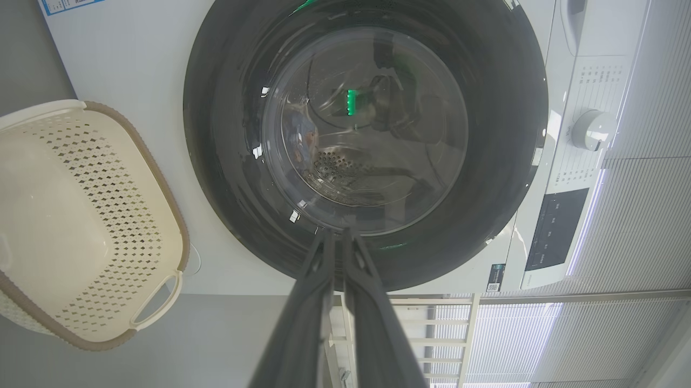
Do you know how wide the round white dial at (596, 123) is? 2.1 inches
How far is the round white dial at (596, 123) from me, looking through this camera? 14.3 inches
